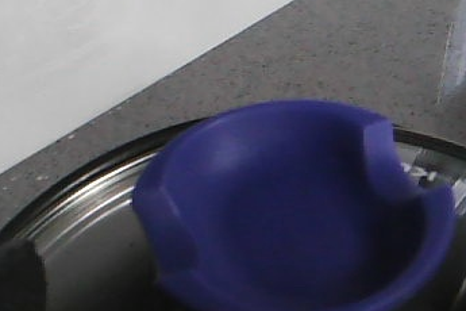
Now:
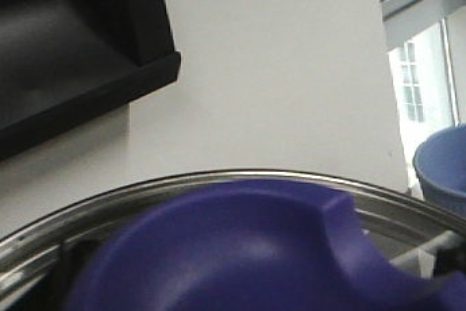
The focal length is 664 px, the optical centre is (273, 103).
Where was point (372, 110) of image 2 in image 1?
out of view
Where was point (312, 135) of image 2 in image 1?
out of view
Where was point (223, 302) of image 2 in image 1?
moved
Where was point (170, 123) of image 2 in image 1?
out of view
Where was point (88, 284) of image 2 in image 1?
on the gripper
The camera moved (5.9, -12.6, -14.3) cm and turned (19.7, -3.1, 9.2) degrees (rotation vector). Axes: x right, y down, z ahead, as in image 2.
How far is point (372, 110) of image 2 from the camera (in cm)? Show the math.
In image 1: out of view, so can't triangulate
Depth ≈ 84.0 cm
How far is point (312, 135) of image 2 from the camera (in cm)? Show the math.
In image 1: out of view, so can't triangulate
Depth ≈ 74.9 cm
